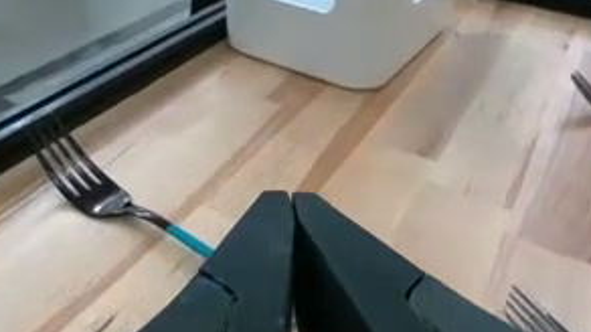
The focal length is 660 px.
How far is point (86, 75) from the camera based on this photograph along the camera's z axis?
0.386 metres

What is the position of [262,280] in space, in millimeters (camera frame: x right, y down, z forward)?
(-4, 13, 74)

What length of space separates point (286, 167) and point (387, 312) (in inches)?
11.66

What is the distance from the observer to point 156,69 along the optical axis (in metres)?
0.430

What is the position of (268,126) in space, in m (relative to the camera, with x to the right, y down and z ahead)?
(-0.017, -0.024, 0.397)

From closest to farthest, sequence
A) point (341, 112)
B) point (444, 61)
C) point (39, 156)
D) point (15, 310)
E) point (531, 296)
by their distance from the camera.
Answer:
point (15, 310)
point (531, 296)
point (39, 156)
point (341, 112)
point (444, 61)

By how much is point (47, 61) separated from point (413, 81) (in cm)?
208.6

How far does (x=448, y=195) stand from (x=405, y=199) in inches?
0.99

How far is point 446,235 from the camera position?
1.082ft

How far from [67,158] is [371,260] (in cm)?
28.0

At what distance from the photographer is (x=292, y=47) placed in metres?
0.451

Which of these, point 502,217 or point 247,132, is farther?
point 247,132

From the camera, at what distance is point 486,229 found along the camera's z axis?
0.339m

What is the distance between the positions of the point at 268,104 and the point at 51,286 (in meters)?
0.194

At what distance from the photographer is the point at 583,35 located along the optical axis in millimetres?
588

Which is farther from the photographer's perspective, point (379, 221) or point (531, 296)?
point (379, 221)

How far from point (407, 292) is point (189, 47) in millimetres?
407

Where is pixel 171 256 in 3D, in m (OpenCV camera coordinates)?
(-0.056, 0.040, 0.293)

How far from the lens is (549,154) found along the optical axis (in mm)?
408

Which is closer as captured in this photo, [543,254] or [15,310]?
[15,310]

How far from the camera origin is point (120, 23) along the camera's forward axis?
2.647m

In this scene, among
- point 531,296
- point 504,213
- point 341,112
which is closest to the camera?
point 531,296

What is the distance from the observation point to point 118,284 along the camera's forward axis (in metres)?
0.275
